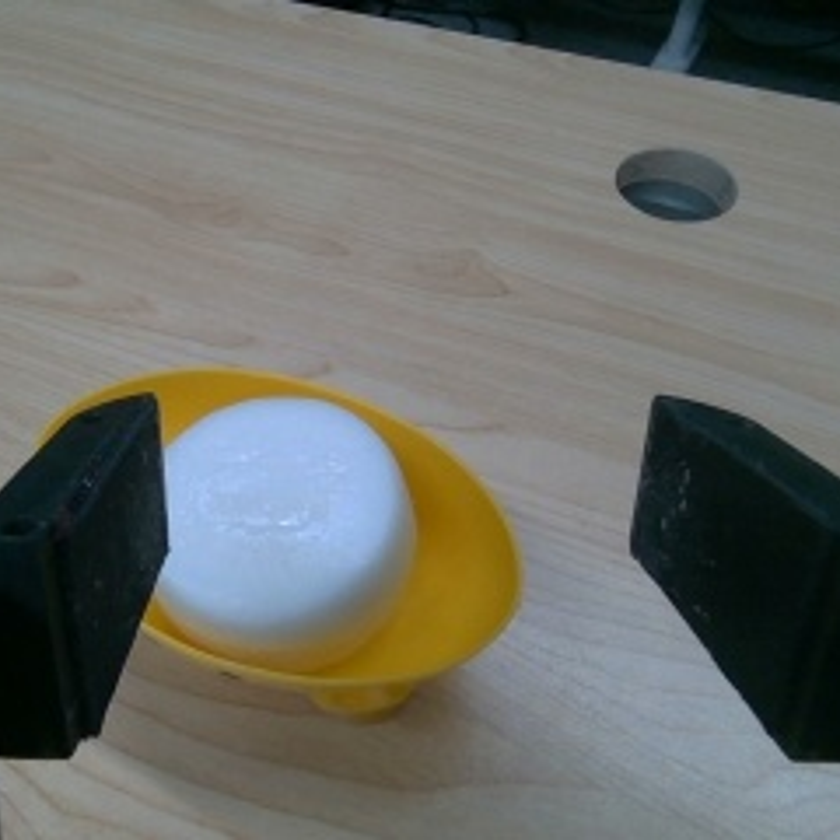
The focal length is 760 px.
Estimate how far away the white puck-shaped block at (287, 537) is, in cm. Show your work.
True size: about 6.4 cm
Opposite edges: (281, 666), (295, 400)
Size in pixels = sqrt((295 - 281)^2 + (666 - 400)^2) = 266 px
Depth = focal length * true size / size in pixels = 760 * 6.4 / 266 = 18.3 cm
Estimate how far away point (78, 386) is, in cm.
28.2
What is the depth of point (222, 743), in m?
0.205
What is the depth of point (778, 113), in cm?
35.1
